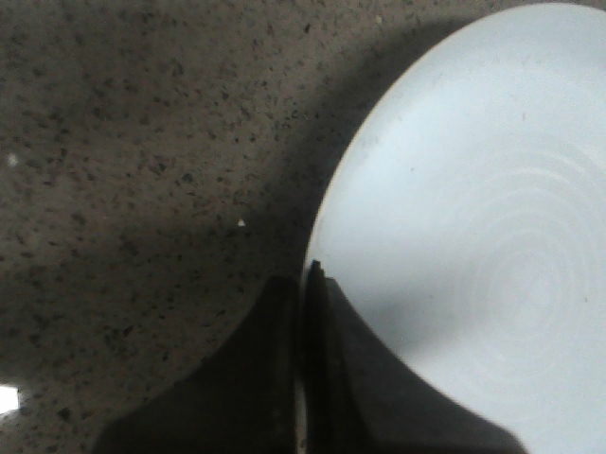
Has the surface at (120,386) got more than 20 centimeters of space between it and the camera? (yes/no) no
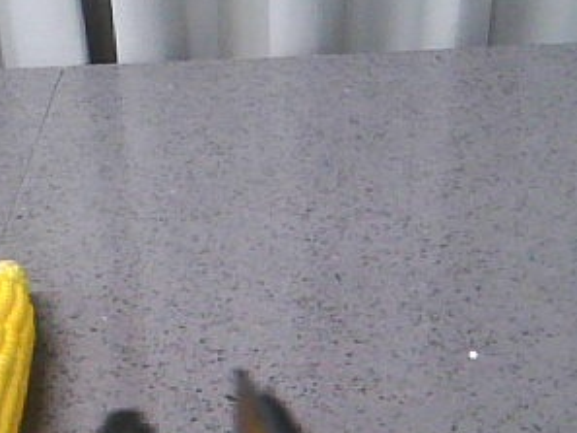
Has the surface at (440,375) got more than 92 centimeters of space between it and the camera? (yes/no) no
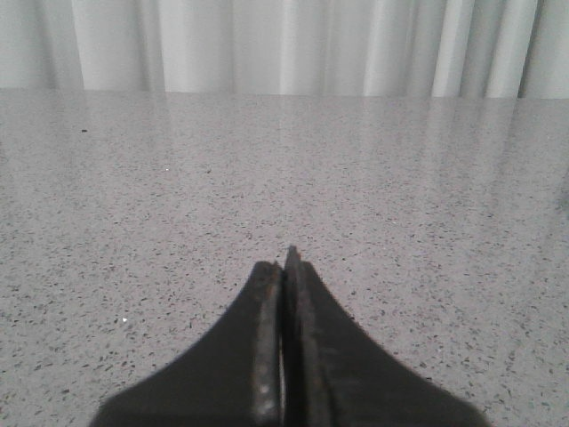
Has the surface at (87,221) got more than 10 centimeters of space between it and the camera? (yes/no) yes
